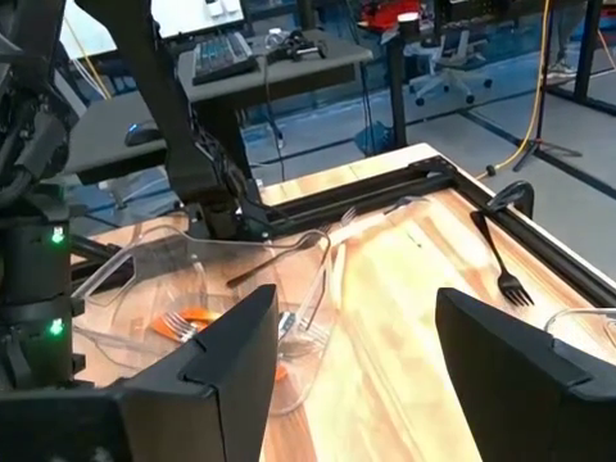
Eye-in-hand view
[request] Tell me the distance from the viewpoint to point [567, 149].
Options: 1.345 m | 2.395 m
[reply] 2.395 m
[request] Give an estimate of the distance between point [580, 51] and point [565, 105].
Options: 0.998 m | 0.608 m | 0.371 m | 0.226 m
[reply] 0.371 m
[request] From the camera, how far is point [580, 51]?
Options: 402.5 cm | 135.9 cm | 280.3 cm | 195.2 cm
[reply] 280.3 cm
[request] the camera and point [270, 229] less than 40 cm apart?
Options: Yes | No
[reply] No
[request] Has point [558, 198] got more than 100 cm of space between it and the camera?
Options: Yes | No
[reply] Yes
